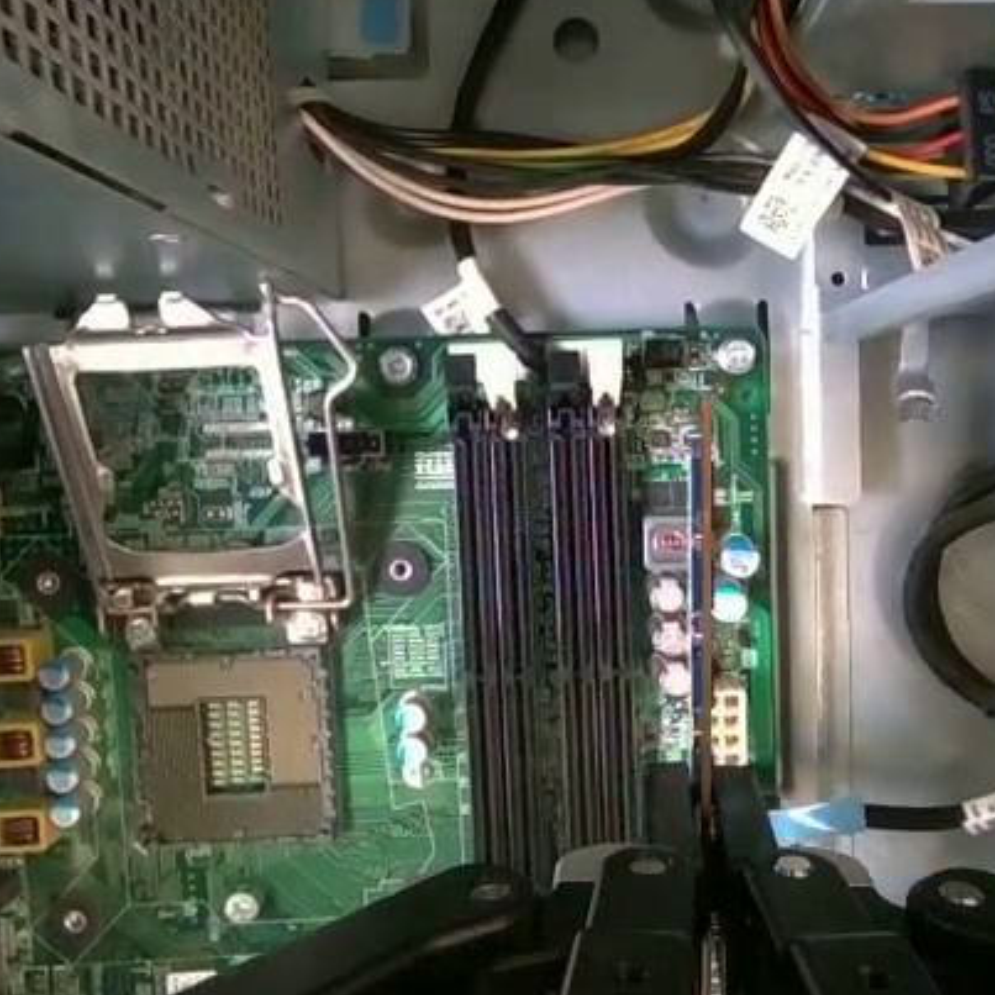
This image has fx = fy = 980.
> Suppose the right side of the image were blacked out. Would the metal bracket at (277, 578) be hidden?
no
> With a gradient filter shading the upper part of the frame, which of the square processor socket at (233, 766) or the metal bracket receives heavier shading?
the metal bracket
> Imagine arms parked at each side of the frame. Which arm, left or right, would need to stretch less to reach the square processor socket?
left
